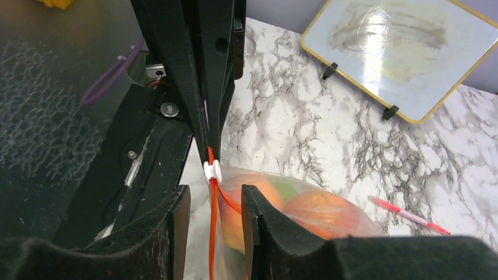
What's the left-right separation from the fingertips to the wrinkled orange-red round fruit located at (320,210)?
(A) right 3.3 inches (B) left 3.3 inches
(A)
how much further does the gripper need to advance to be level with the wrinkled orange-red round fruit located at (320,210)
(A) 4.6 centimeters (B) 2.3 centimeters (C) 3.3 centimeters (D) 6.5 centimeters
(C)
